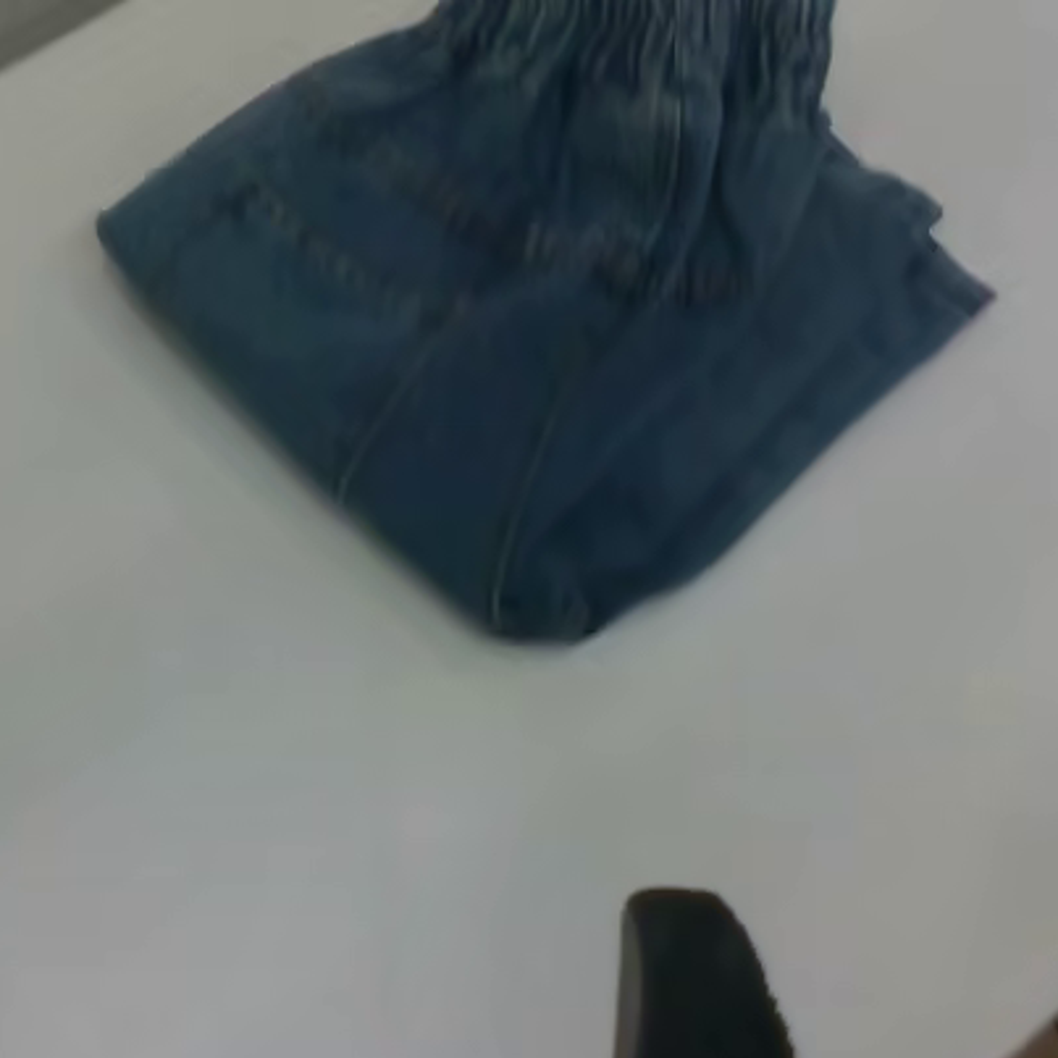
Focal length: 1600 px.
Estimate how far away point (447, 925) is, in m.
0.57
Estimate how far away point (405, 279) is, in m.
0.64
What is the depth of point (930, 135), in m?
0.71
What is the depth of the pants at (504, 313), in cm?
62.9
